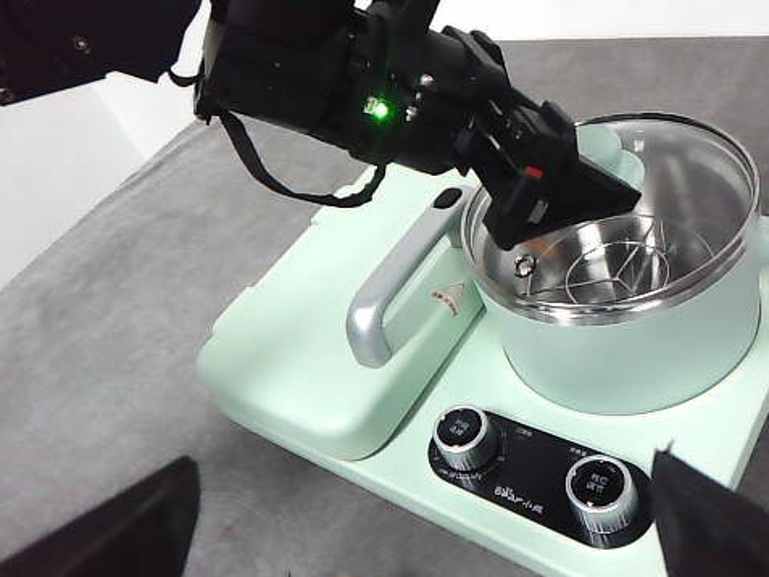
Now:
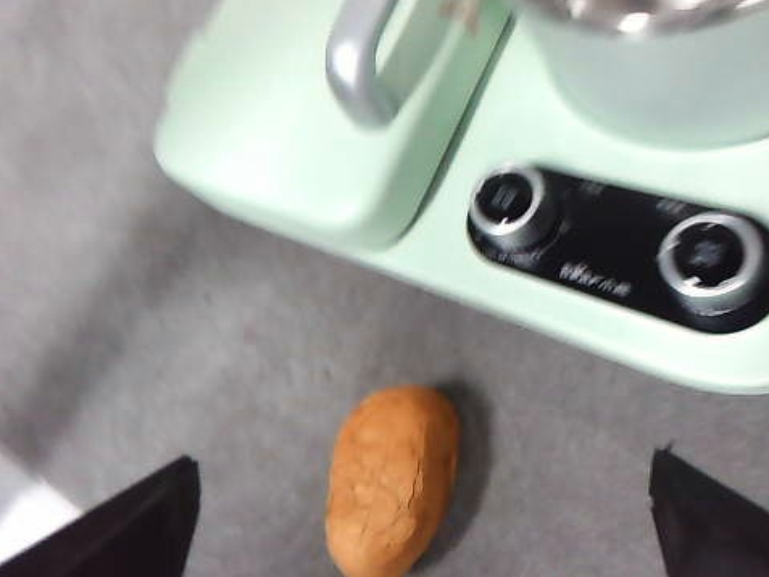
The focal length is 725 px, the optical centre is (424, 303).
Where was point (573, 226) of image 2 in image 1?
[507, 458]
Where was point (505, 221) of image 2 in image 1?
[457, 445]
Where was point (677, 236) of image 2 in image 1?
[578, 468]
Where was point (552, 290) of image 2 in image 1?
[484, 504]
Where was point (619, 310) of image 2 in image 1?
[534, 525]
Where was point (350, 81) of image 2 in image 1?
[363, 329]
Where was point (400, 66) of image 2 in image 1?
[399, 326]
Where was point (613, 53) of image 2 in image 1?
[544, 332]
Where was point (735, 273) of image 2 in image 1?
[616, 500]
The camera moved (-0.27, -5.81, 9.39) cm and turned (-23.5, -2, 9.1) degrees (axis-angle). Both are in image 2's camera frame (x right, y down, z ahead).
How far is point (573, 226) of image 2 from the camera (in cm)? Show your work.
Same point in image 1: (507, 458)
Lens distortion: small
With the camera's turn undone = (507, 458) rotated by (23.5, 2, -9.1) degrees = (533, 140)
Shift in y = 140 − 226 = -86 px
Pixels from centre = 140 − 303 = -163 px
Depth = (focal length × move down − pixels from centre × move ahead) ÷ shift = (725 × (-5.81) − (-163) × 9.39) ÷ (-86) = (-4212.25 − (-1530.57)) ÷ (-86) = -2681.68 ÷ (-86) = 31.2 cm
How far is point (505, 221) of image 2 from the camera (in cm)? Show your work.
Same point in image 1: (457, 445)
Lens distortion: small
With the camera's turn undone = (457, 445) rotated by (23.5, 2, -9.1) degrees = (481, 135)
Shift in y = 135 − 221 = -86 px
Pixels from centre = 135 − 303 = -168 px
Depth = (focal length × move down − pixels from centre × move ahead) ÷ shift = (725 × (-5.81) − (-168) × 9.39) ÷ (-86) = (-4212.25 − (-1577.52)) ÷ (-86) = -2634.73 ÷ (-86) = 30.6 cm
